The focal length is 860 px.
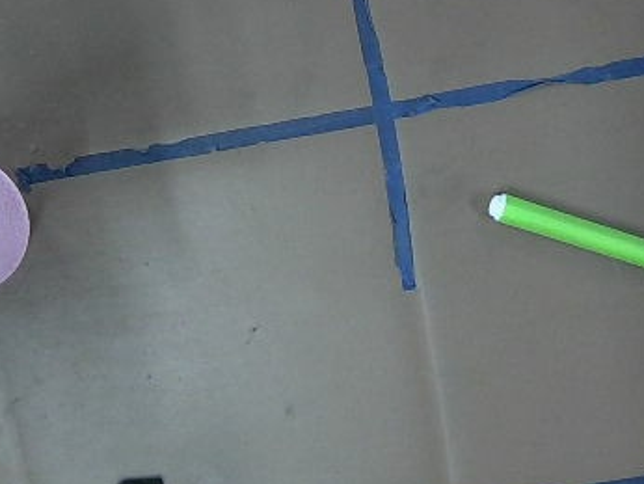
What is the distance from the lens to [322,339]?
498 mm

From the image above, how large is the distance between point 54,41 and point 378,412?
0.277 metres

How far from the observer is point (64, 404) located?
1.697 feet

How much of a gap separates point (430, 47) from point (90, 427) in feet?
0.964

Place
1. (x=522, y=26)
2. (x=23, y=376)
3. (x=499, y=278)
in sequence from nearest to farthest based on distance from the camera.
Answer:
(x=522, y=26) → (x=499, y=278) → (x=23, y=376)

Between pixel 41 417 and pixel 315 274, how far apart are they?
0.182 m

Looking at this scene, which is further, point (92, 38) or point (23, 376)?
point (23, 376)

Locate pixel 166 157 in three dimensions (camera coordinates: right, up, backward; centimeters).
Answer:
(-8.6, 4.7, -48.3)

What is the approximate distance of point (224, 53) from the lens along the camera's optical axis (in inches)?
18.45

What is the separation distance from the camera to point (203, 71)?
47.1cm

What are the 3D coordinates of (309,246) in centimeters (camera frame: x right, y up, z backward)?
(-0.7, -0.2, -48.7)

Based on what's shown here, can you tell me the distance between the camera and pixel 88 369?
0.512 m

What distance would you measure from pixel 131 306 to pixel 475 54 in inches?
9.46

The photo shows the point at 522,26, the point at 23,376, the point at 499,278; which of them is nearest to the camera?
the point at 522,26

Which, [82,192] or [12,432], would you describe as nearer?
[82,192]

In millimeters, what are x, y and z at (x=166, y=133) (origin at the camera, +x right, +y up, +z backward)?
(-86, 61, -480)

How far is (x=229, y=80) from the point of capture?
47.2 cm

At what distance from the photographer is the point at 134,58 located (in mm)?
473

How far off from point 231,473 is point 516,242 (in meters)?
0.214

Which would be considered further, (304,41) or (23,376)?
(23,376)

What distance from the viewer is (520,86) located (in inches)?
18.13

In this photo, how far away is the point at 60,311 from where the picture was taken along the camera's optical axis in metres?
0.506

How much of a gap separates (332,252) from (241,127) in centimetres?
8.6
